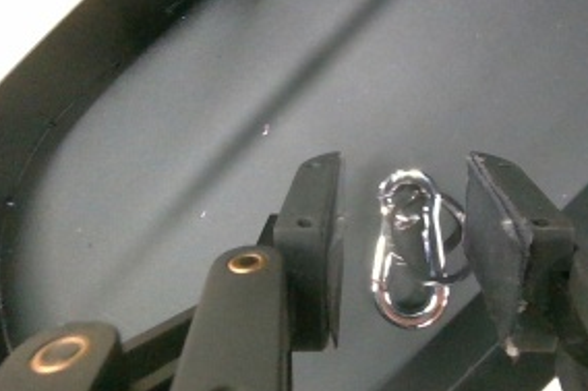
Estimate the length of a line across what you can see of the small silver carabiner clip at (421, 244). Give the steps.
Physical span: about 4.8 cm
Edges: (414, 328), (428, 176)
Apparent span = sqrt((428 - 414)^2 + (328 - 176)^2) = 153 px
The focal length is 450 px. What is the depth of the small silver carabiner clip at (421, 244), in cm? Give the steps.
Depth = focal length * physical span / apparent span = 450 * 4.8 / 153 = 14.1 cm
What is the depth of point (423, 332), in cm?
14.3
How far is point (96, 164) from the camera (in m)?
0.143
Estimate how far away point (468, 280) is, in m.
0.143
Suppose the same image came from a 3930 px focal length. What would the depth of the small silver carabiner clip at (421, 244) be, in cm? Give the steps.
Depth = focal length * physical span / apparent span = 3930 * 4.8 / 153 = 123.3 cm
